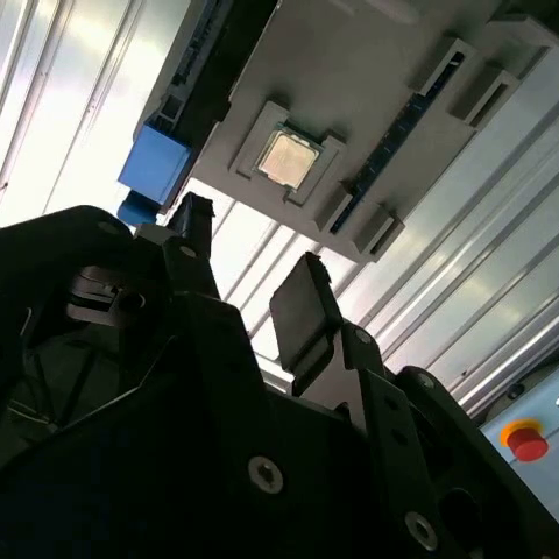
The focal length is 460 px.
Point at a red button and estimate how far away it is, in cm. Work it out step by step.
Location: (528, 445)
Edge pixels: (515, 456), (538, 433)
Size in pixels = sqrt((538 - 515)**2 + (456 - 433)**2) = 33 px
True size ~ 2.8 cm
Depth = focal length * true size / size in pixels = 460 * 2.8 / 33 = 39.0 cm
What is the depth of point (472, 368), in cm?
43.2
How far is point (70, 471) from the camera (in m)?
0.06
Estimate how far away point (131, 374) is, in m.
0.10
